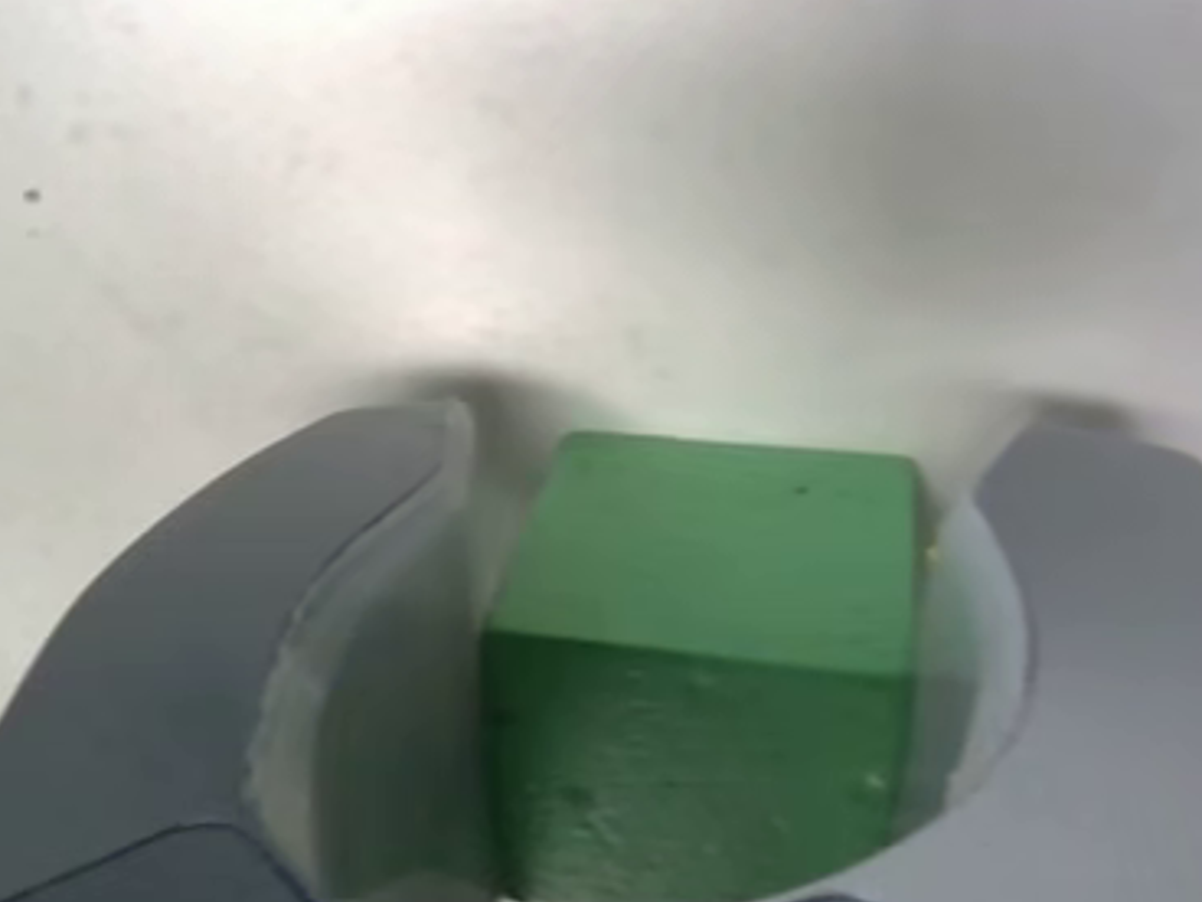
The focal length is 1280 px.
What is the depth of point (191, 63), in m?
0.140
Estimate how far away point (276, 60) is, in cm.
13.7
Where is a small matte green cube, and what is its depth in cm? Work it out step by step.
Location: (703, 629)
Edges: (486, 666), (910, 688)
Span in pixels = sqrt((910 - 486)^2 + (688 - 666)^2) = 425 px
Actual span ≈ 3.9 cm
Distance from the camera = focal length * actual span / span in pixels = 1280 * 3.9 / 425 = 11.7 cm
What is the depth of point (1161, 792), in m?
0.067
